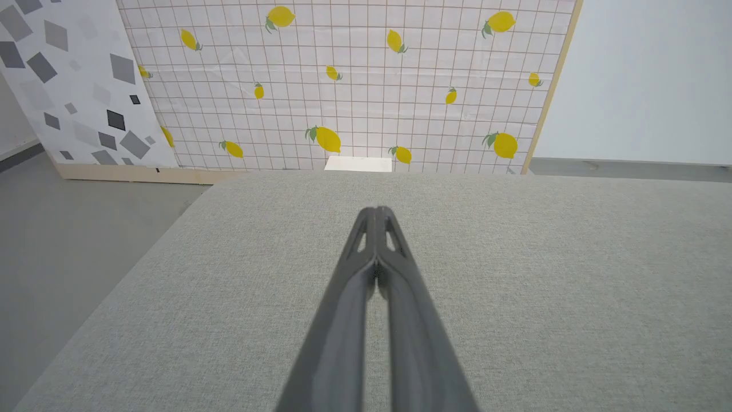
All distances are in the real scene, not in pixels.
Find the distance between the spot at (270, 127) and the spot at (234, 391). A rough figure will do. Approximately 87 cm
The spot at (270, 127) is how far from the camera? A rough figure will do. Approximately 96 cm
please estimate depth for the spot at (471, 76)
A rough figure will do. Approximately 83 cm
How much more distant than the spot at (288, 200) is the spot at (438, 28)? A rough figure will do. Approximately 37 cm
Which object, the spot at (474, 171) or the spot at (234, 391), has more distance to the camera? The spot at (474, 171)
